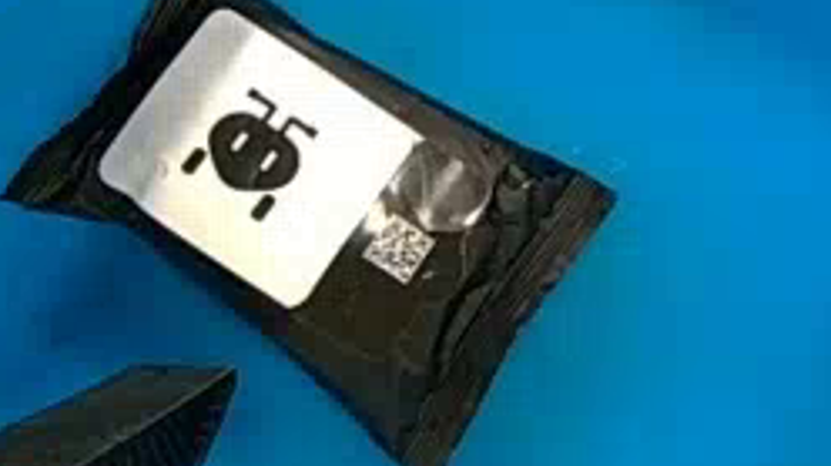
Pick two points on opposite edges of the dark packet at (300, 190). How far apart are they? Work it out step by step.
Actual span ≈ 12.9 cm
Opposite edges: (119, 70), (515, 334)
Span in the image = √((515 - 119)² + (334 - 70)²) = 476 px
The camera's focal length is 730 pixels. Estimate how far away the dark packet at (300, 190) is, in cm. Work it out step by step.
Distance = focal length · actual span / span in the image = 730 · 12.9 / 476 = 19.8 cm
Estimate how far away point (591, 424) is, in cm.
20.0
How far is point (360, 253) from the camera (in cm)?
18.6
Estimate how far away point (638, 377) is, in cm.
20.2
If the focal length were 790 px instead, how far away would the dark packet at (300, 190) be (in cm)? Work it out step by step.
Distance = focal length · actual span / span in the image = 790 · 12.9 / 476 = 21.4 cm
